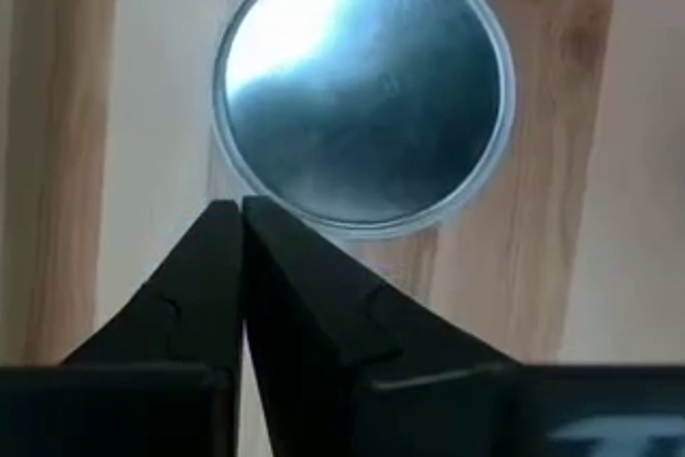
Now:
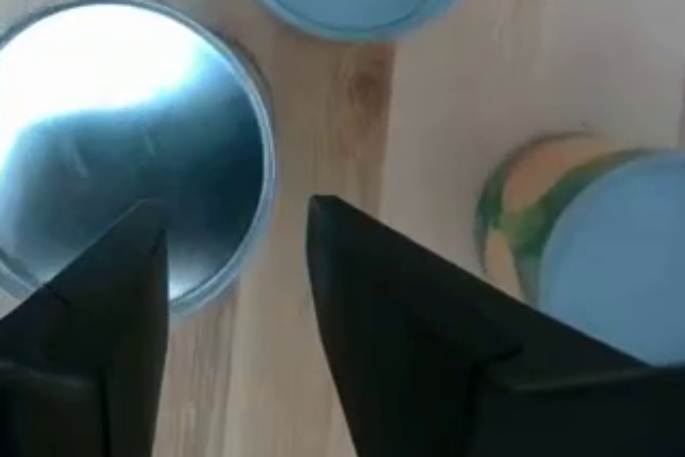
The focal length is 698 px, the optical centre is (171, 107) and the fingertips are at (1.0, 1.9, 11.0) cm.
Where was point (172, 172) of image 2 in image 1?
[411, 108]
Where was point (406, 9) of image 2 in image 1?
out of view
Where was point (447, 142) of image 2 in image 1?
[667, 97]
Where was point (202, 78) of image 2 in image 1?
[445, 21]
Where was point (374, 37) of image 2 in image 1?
out of view
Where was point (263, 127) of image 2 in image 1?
[502, 66]
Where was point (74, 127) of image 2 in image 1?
[322, 66]
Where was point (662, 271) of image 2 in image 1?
out of view
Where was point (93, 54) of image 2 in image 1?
[343, 1]
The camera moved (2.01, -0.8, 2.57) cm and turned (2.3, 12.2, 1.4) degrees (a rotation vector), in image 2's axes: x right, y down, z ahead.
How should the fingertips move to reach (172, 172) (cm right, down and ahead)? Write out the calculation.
Match in image 1: (411, 108)
Lens distortion: small
Corrected for the turn = (411, 108) rotated by (-2.3, -12.2, -1.4) degrees = (254, 132)
Disparity in x = 254 - 172 = 82 px
Pixels from centre = 254 - 171 = 83 px
Depth = (focal length × move right - pixels from centre × move ahead) / disparity = (698 × 2.01 - 83 × 2.57) / 82 = (1402.98 - 213.31) / 82 = 1189.67 / 82 = 14.5 cm
Right of the camera = (x - centre x) × depth / focal length = (172 - 171) × 14.5 / 698 = 0.0 cm
Down from the camera = (y - centre y) × depth / focal length = (172 - 107) × 14.5 / 698 = 1.4 cm
From the fingertips = (right, down, depth) - fingertips = (0.0, 1.4, 14.5) - (1.0, 1.9, 11.0) = (-1.0, -0.5, 3.5) cm
Would the fingertips close on that exact spot? no
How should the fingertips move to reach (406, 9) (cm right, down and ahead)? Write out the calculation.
Match in image 1: out of view, so can't triangulate
Depth by eye ≈ 17.0 cm
Right of the camera = (x - centre x) × depth / focal length = (406 - 171) × 17.0 / 698 = 5.7 cm
Down from the camera = (y - centre y) × depth / focal length = (9 - 107) × 17.0 / 698 = -2.4 cm
From the fingertips = (right, down, depth) - fingertips = (5.7, -2.4, 17.0) - (1.0, 1.9, 11.0) = (4.7, -4.3, 6.0) cm
Would the fingertips close on that exact spot? no
